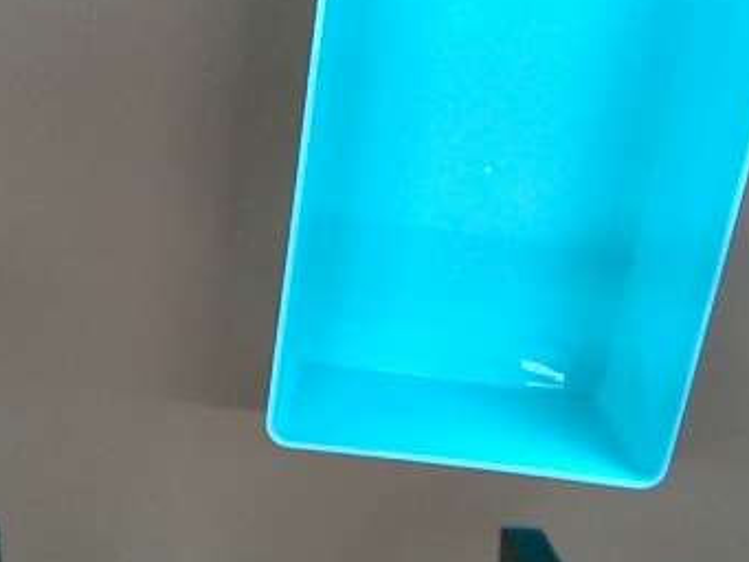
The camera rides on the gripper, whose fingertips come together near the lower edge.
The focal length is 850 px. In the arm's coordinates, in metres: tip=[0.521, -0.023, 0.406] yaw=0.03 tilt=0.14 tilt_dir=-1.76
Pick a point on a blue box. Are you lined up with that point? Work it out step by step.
Blue box: pixel (539, 82)
Going straight down, the gripper lands at: (303, 207)
Error right in the picture ≈ 0.149 m
Error up in the picture ≈ 0.057 m
Picture right, in the arm's axes = (cos(yaw), sin(yaw)) = (cos(0.03), sin(0.03)) = (1.000, 0.030)
Picture up, in the arm's axes = (-sin(yaw), cos(yaw)) = (-0.030, 1.000)
Move = error right × picture right + error up × picture up = 0.149 × (1.000, 0.030) + 0.057 × (-0.030, 1.000) = (0.147, 0.061) m
Goal = tip + move = (0.521, -0.023) + (0.147, 0.061) = (0.668, 0.038) m
Distance to move = √(0.147² + 0.061²) = 0.159 m
Lined up (within 0.02 m)? 0.159 ≥ 0.02, so no
